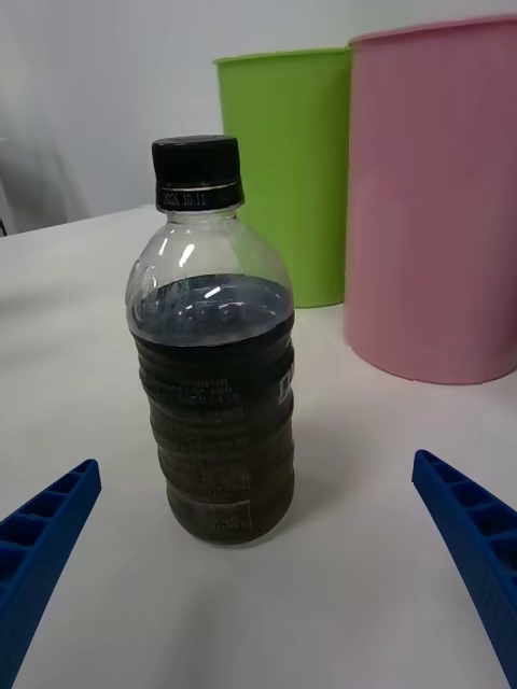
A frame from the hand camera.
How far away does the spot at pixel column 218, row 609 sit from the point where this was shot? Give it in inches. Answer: About 7.4 in.
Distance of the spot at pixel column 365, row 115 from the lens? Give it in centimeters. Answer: Looks like 26.7 cm.
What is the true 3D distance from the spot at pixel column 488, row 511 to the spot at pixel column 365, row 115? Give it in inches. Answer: 9.7 in
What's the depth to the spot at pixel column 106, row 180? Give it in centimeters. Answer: Estimated at 107.9 cm.
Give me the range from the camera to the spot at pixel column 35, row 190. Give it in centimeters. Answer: Looks like 159.4 cm.
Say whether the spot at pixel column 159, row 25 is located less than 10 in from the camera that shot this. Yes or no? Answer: No.
